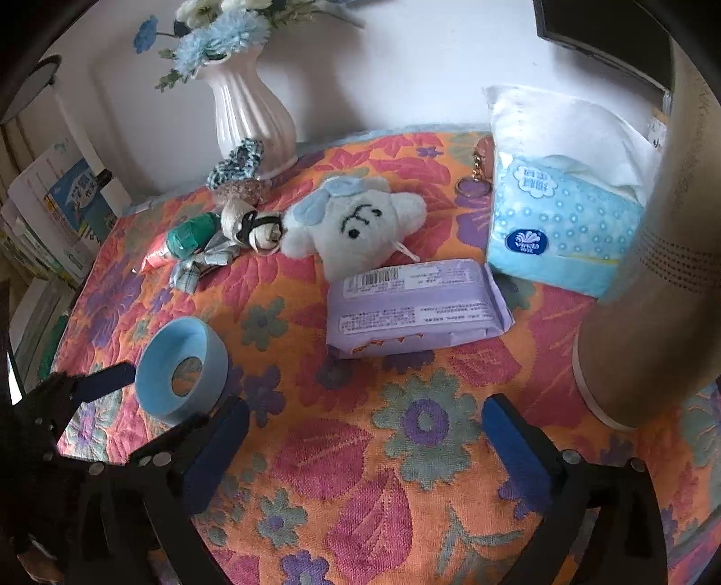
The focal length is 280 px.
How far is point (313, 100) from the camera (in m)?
0.293
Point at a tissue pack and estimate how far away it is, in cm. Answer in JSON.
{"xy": [559, 230], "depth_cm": 9.9}
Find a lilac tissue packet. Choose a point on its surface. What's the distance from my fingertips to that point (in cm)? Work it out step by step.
Where the fingertips would meet: at (365, 395), depth ≈ 12.9 cm
Lilac tissue packet: at (444, 303), depth ≈ 11.7 cm
Ahead = object depth - fingertip depth = 11.7 - 12.9 = -1.2 cm
Right of the fingertips ≈ 3.4 cm
Down from the fingertips ≈ -4.3 cm
Total distance = √(ahead² + right² + down²) = √((-1.2)² + 3.4² + (-4.3)²) = 5.6 cm
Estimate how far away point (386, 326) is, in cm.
11.8
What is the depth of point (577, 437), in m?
0.086
